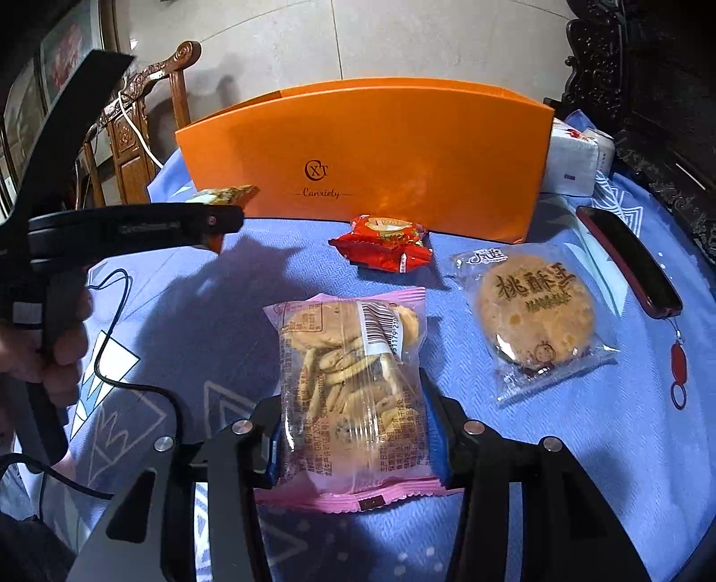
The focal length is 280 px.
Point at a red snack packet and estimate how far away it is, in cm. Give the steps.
Position in the image: (385, 244)
Edge pixels: (334, 238), (430, 250)
Size in the image = sqrt((430 - 334)^2 + (250 - 238)^2) = 97 px
Real size ≈ 5.8 cm
Depth = focal length * real size / size in the image = 280 * 5.8 / 97 = 16.7 cm
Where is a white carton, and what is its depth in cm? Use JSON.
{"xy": [575, 157], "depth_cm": 20.7}
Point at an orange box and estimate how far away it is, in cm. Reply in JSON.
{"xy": [372, 157], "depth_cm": 17.8}
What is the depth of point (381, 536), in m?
0.084
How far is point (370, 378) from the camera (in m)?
0.098
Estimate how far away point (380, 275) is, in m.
0.188
